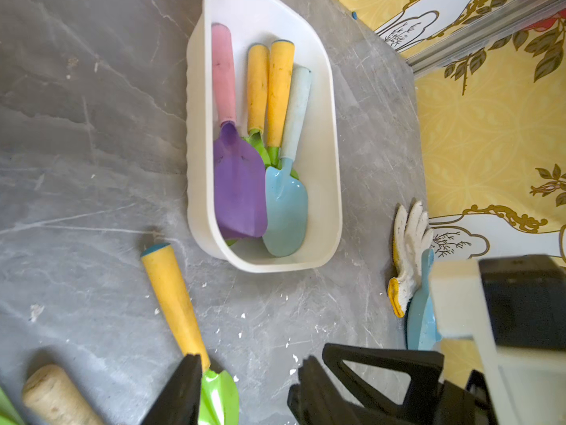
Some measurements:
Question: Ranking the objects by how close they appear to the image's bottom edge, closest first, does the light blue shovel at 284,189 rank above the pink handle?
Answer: yes

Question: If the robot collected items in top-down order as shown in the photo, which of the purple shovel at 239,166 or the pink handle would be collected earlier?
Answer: the pink handle

